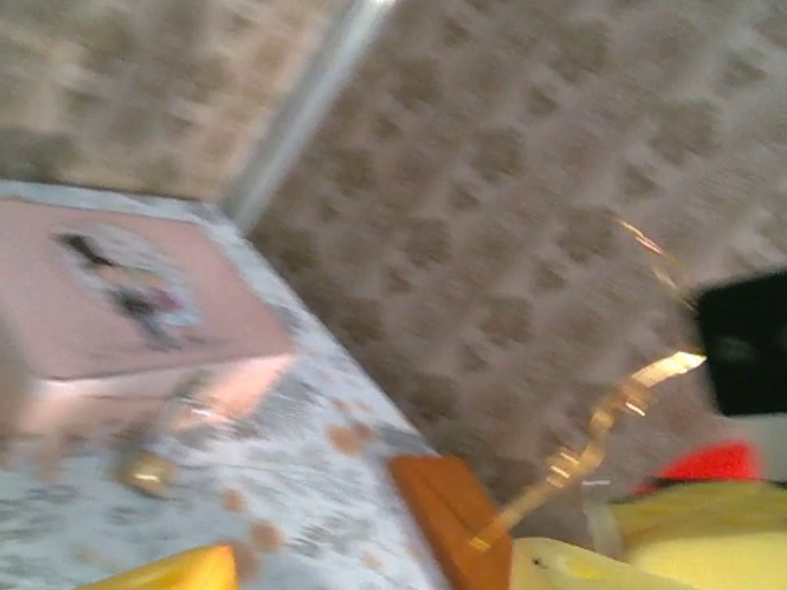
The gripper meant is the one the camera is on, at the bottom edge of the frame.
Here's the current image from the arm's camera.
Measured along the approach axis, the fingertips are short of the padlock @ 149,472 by 0.289m.
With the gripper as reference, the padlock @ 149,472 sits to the left.
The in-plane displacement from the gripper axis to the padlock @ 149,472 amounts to 0.153m to the left and 0.203m down.
